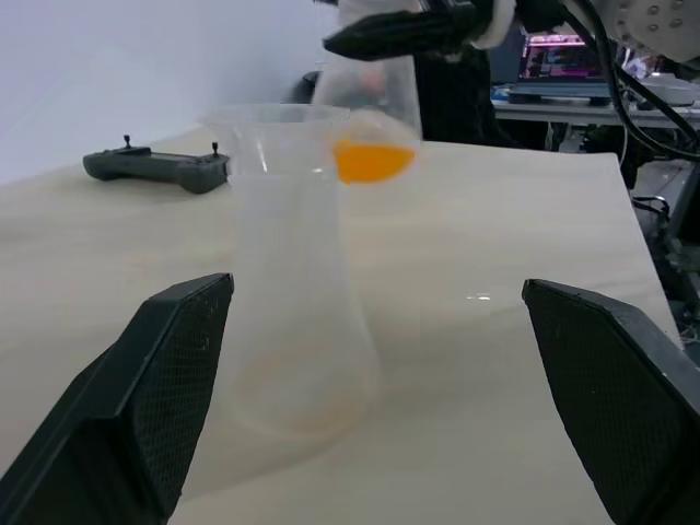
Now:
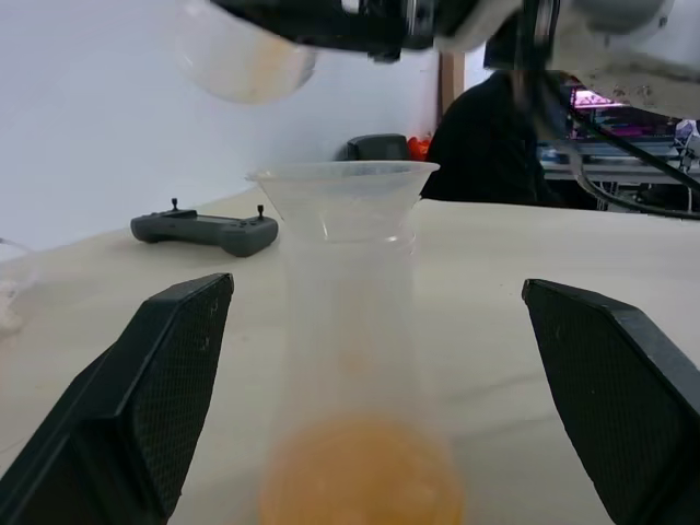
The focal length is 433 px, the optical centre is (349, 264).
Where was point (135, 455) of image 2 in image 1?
on the gripper
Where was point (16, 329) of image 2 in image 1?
out of view
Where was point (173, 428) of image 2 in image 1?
on the gripper
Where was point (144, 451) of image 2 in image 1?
on the gripper
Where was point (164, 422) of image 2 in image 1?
on the gripper
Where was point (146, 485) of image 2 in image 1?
on the gripper
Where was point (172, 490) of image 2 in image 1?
on the gripper
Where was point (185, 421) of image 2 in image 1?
on the gripper
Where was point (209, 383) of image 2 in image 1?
on the gripper
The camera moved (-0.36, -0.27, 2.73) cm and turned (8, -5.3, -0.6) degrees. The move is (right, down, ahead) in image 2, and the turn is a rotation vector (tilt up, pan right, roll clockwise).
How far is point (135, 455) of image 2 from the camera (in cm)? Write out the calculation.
Match in image 1: it moves with the camera, so can't triangulate
Depth ≈ 5.9 cm
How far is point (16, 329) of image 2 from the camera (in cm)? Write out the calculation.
Match in image 1: out of view, so can't triangulate
Depth ≈ 35.8 cm
